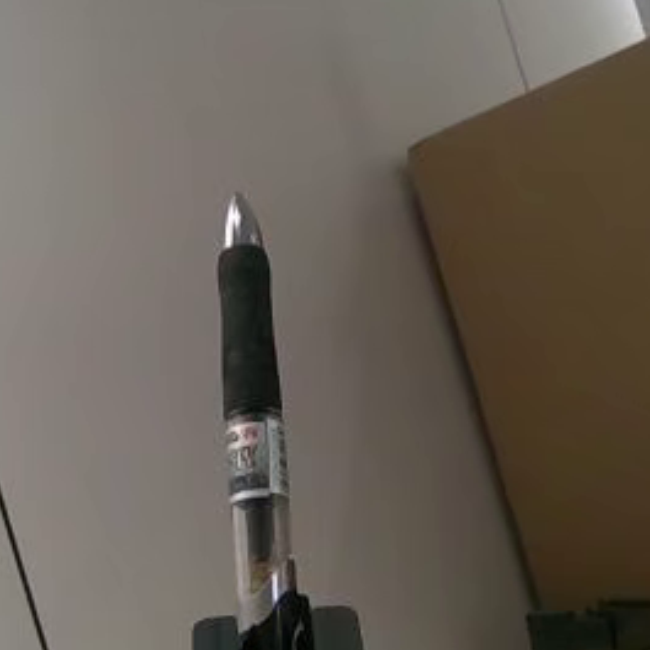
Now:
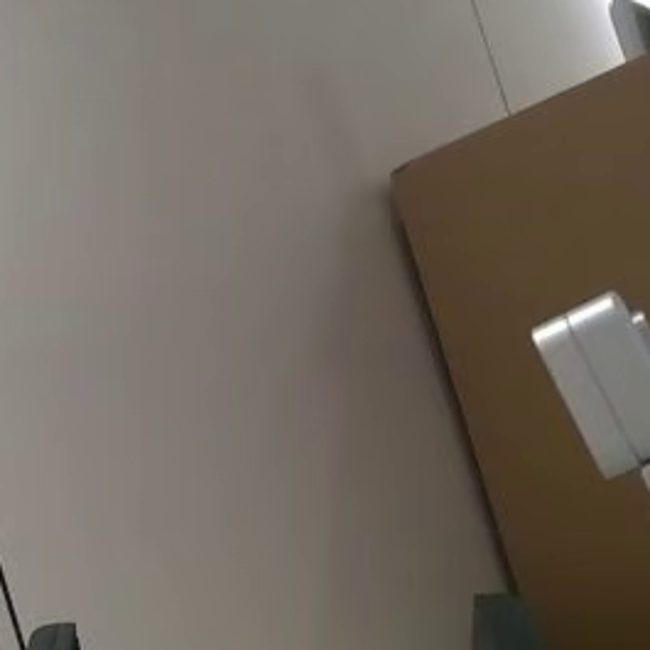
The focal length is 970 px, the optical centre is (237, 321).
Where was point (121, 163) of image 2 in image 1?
[136, 138]
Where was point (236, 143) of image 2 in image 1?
[251, 119]
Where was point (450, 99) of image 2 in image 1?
[467, 75]
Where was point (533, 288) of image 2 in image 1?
[549, 266]
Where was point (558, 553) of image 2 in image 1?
[570, 532]
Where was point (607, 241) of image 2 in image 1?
[624, 220]
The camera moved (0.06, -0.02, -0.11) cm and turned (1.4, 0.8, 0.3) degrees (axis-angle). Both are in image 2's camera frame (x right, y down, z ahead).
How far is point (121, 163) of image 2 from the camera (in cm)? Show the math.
Same point in image 1: (136, 138)
Lens distortion: small
With the camera's turn undone = (136, 138) rotated by (-1.4, -0.8, -0.3) degrees = (122, 163)
Parallax in x = 122 − 121 = 1 px, too small to triangulate
Depth by eye ≈ 74.4 cm
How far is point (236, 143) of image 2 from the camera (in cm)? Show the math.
Same point in image 1: (251, 119)
Lens distortion: small
With the camera's turn undone = (251, 119) rotated by (-1.4, -0.8, -0.3) degrees = (236, 144)
Parallax in y = 144 − 143 = 1 px, too small to triangulate
Depth by eye ≈ 85.6 cm
